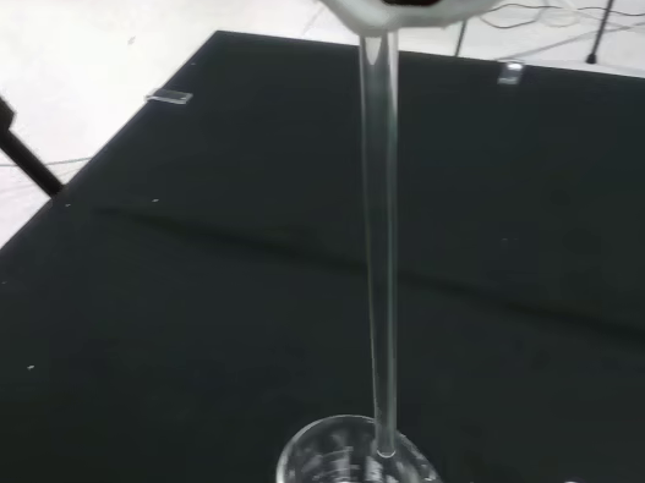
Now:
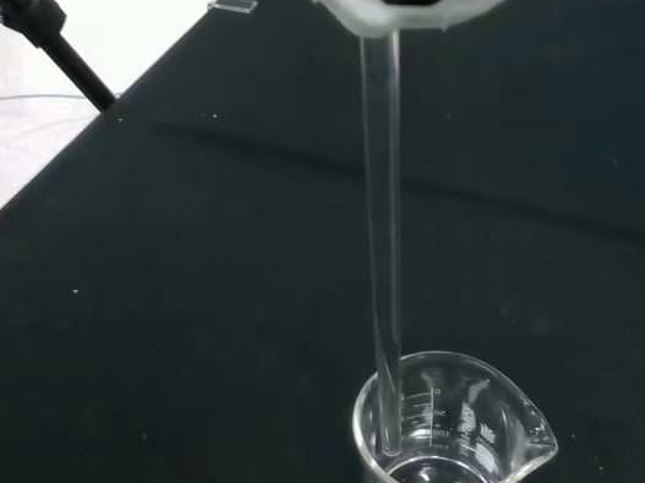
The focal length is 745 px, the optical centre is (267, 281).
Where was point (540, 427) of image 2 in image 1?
[430, 477]
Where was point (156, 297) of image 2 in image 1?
[106, 371]
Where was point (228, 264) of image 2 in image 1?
[171, 338]
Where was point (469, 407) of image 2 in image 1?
[376, 461]
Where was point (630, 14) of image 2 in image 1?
[519, 103]
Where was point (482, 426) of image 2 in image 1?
[389, 477]
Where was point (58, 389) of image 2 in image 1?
[17, 461]
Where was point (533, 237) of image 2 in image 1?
[437, 306]
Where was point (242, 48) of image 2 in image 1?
[180, 137]
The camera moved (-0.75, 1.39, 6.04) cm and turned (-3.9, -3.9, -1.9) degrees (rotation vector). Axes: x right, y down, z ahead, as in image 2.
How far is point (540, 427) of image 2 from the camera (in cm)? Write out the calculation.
Same point in image 1: (430, 477)
Lens distortion: small
With the camera's turn undone = (430, 477) rotated by (3.9, 3.9, 1.9) degrees = (475, 433)
Shift in x = 475 − 540 = -65 px
Pixels from centre = 475 − 267 = 208 px
Depth = (focal length × move right − pixels from centre × move ahead) ÷ shift = (745 × (-0.75) − 208 × 6.04) ÷ (-65) = (-558.75 − 1256.32) ÷ (-65) = -1815.07 ÷ (-65) = 27.9 cm
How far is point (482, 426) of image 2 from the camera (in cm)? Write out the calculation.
Same point in image 1: (389, 477)
Lens distortion: small
With the camera's turn undone = (389, 477) rotated by (3.9, 3.9, 1.9) degrees = (434, 431)
Shift in x = 434 − 482 = -48 px
Pixels from centre = 434 − 267 = 167 px
Depth = (focal length × move right − pixels from centre × move ahead) ÷ shift = (745 × (-0.75) − 167 × 6.04) ÷ (-48) = (-558.75 − 1008.68) ÷ (-48) = -1567.43 ÷ (-48) = 32.7 cm
